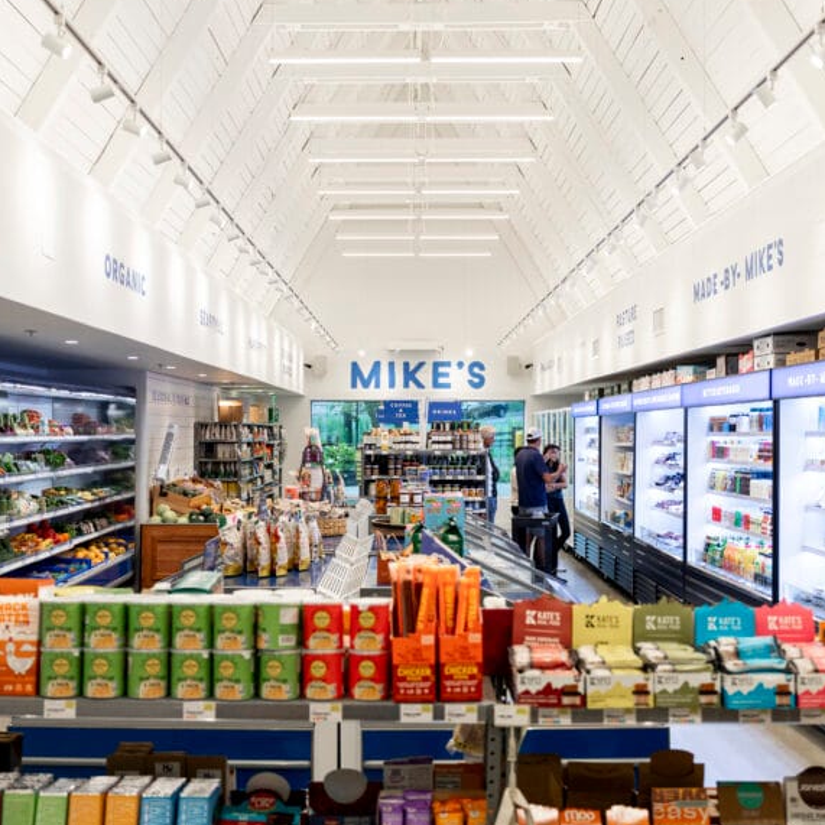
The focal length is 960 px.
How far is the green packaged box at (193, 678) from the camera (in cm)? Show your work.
Edges: (190, 650), (190, 700)
Actual size ~ 14.5 cm
Size in the image = 700 - 650 = 50 px
Distance = focal length * actual size / size in the image = 960 * 14.5 / 50 = 278.4 cm
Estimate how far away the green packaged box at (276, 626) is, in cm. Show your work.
Edges: (278, 601), (278, 650)
Actual size ~ 13.8 cm
Size in the image = 650 - 601 = 49 px
Distance = focal length * actual size / size in the image = 960 * 13.8 / 49 = 270.4 cm
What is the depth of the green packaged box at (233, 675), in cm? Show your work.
Edges: (233, 652), (233, 701)
Actual size ~ 14.1 cm
Size in the image = 701 - 652 = 49 px
Distance = focal length * actual size / size in the image = 960 * 14.1 / 49 = 276.2 cm
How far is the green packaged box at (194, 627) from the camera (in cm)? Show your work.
Edges: (191, 596), (191, 651)
Actual size ~ 16.0 cm
Size in the image = 651 - 596 = 55 px
Distance = focal length * actual size / size in the image = 960 * 16.0 / 55 = 279.3 cm
